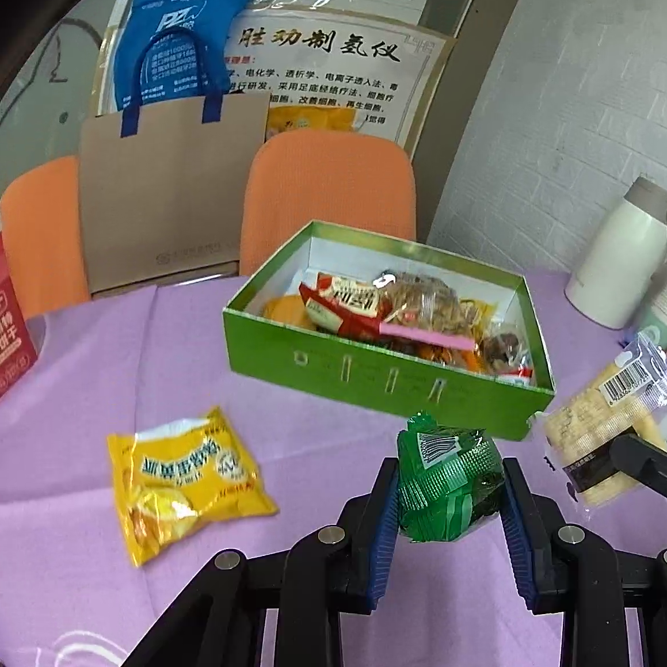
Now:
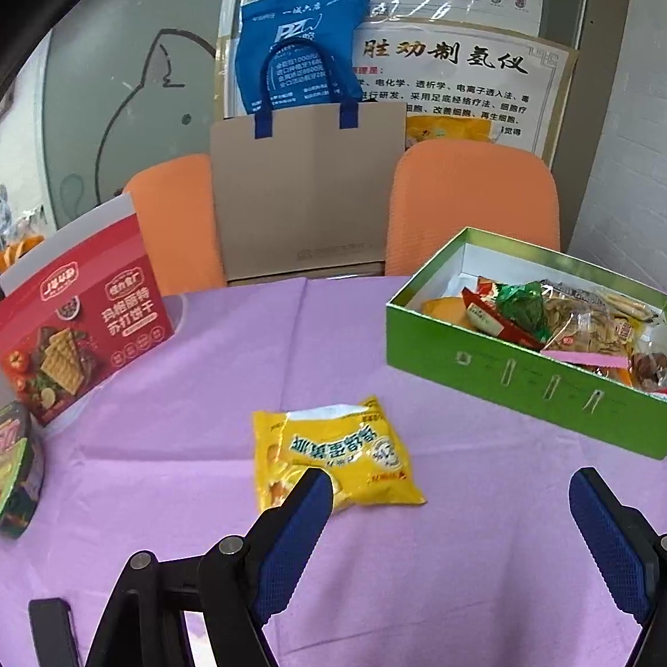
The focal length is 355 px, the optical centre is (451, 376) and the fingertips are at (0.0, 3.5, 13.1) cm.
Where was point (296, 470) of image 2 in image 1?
[149, 493]
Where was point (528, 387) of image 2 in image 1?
[367, 382]
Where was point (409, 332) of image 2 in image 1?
[246, 336]
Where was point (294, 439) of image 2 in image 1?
[144, 461]
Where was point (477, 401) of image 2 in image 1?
[320, 400]
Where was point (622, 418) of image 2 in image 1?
[469, 404]
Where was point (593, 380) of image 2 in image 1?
[433, 370]
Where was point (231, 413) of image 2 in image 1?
[94, 438]
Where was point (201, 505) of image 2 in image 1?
[81, 540]
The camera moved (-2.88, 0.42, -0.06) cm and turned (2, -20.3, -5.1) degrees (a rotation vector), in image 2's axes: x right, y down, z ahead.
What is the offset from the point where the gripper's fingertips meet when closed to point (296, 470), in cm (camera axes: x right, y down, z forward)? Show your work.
In image 1: (149, 493)
Lens distortion: too large to triangulate
Depth by eye ≈ 20.3 cm
Right of the camera ≈ -9.8 cm
Down from the camera ≈ 5.9 cm
Offset = (right, down, depth) − fingertips = (-9.8, 5.9, 20.3) − (0.0, 3.5, 13.1) = (-9.8, 2.4, 7.2) cm
Between the fingers? no
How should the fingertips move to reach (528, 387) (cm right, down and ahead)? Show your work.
In image 1: (367, 382)
Lens distortion: too large to triangulate
Depth by eye ≈ 28.5 cm
Right of the camera = (x − centre x) × depth / focal length = (528 − 451) × 28.5 / 355 = 6.2 cm
Down from the camera = (y − centre y) × depth / focal length = (387 − 376) × 28.5 / 355 = 0.9 cm
Offset = (right, down, depth) − fingertips = (6.2, 0.9, 28.5) − (0.0, 3.5, 13.1) = (6.2, -2.6, 15.4) cm
Between the fingers? no
